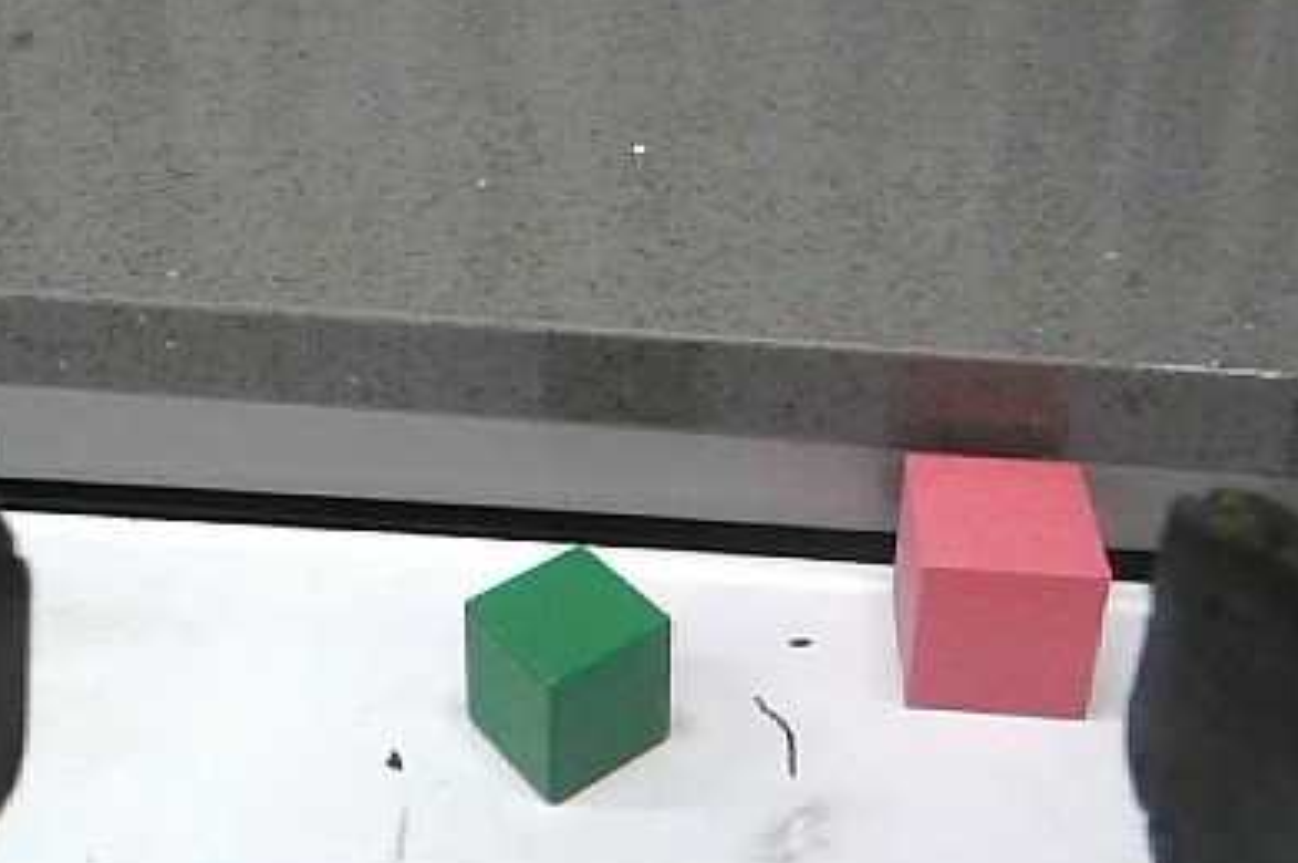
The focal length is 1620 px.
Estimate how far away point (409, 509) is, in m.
0.63
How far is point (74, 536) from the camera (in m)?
0.62
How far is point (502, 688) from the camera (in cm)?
51.0
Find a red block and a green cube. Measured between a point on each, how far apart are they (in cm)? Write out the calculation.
Red block: pixel (1004, 572), depth ≈ 51.7 cm
Green cube: pixel (562, 642), depth ≈ 50.1 cm
Gap across the image ≈ 14.0 cm
Depth gap = 51.7 - 50.1 = 1.6 cm
Distance = √(gap across the image² + depth gap²) = √(14.0² + 1.6²) = 14.1 cm
